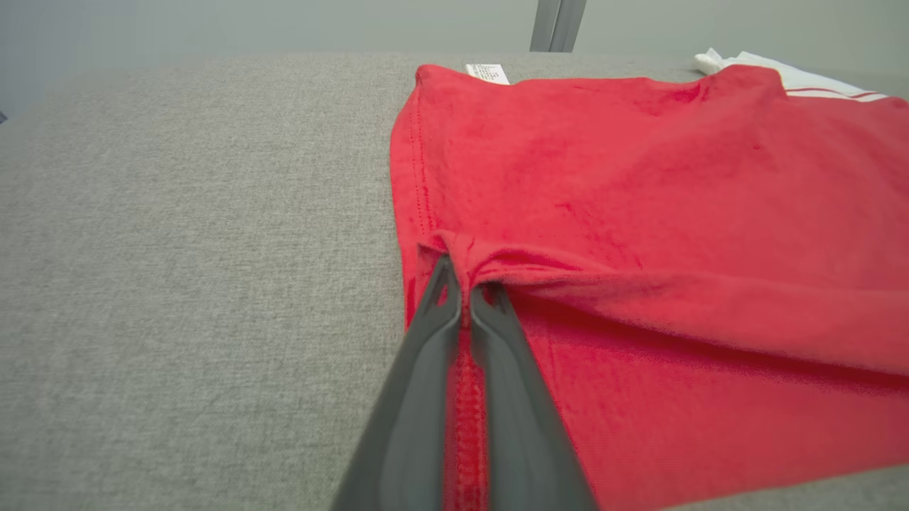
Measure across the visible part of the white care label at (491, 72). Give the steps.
True span ≈ 2.7 cm
Edges: (467, 70), (505, 74)
Span in the image = √((505 − 467)² + (74 − 70)²) = 38 px
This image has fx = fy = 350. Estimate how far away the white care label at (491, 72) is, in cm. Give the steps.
Distance = focal length × true span ÷ span in the image = 350 × 2.7 ÷ 38 = 24.9 cm
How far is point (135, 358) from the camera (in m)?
0.117
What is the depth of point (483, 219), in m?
0.155
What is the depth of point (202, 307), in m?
0.129
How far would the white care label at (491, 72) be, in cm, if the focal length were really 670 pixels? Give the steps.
Distance = focal length × true span ÷ span in the image = 670 × 2.7 ÷ 38 = 47.6 cm
